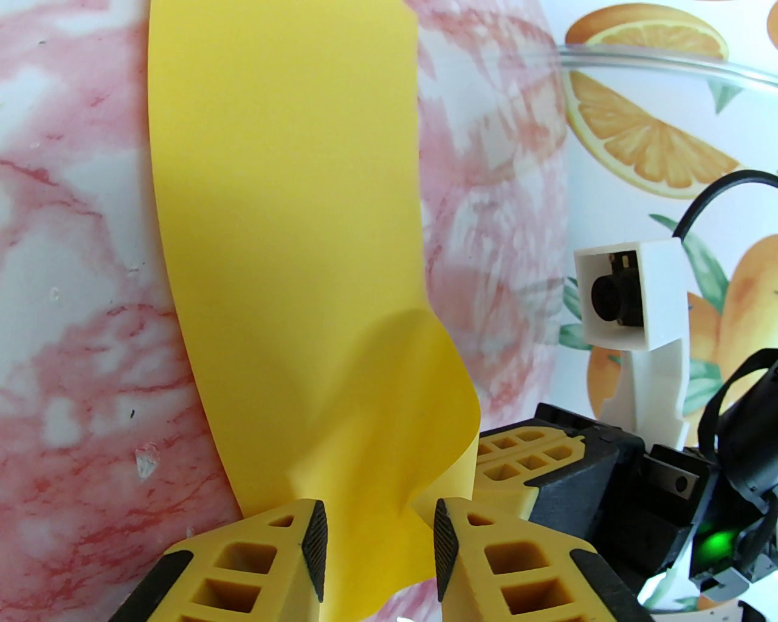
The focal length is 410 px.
- Give me the in-plane correction for aiming the gripper at the yellow paper located at (336, 389).
- 0.2 in to the left; 0.7 in up.
- Given the gripper's current pointing direction, how far ahead of the fingertips is the yellow paper located at (336, 389)?
- About 0.9 in.
